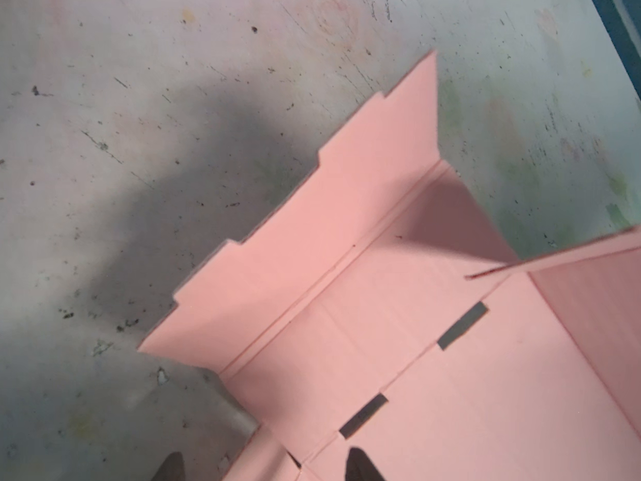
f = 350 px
* **nearer the camera, point (206, 310) or point (449, 3):** point (206, 310)
* **nearer the camera, point (522, 103) or point (291, 394):** point (291, 394)
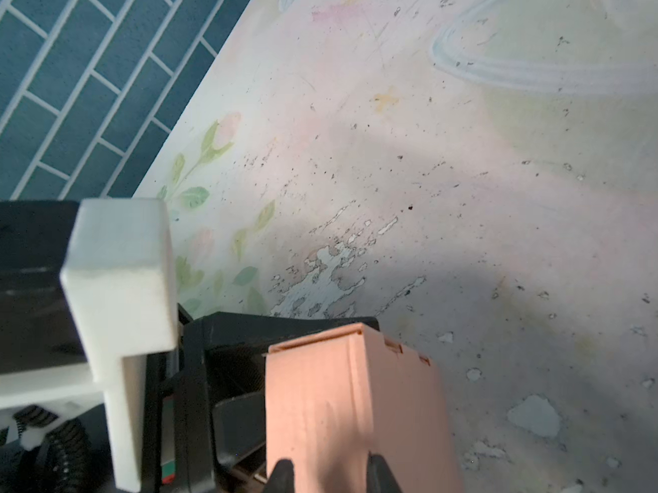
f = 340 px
* **nearer the camera, point (223, 463) or point (550, 201):** point (223, 463)
* **nearer the camera, point (259, 447) or point (598, 211):** point (259, 447)
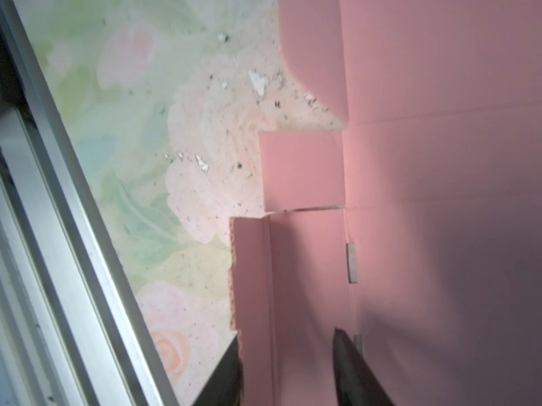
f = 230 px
* **nearer the camera, point (189, 85) or point (504, 329):** point (504, 329)
* **nearer the camera, point (89, 164) or point (366, 96):** point (366, 96)
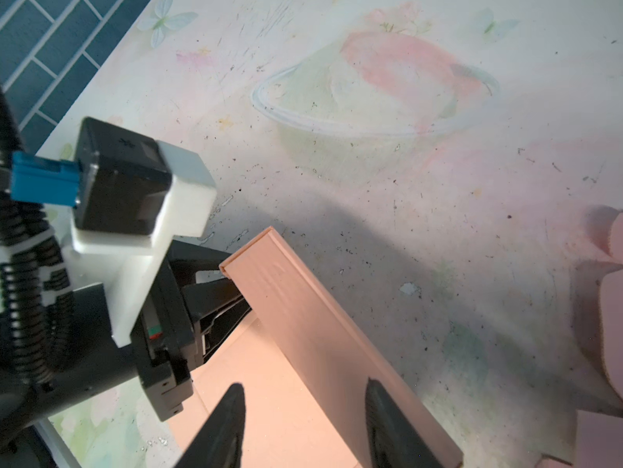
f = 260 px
* **nearer the camera, point (557, 323) or point (233, 192):** point (557, 323)
* **nearer the camera, point (354, 16) or point (602, 359):** point (602, 359)
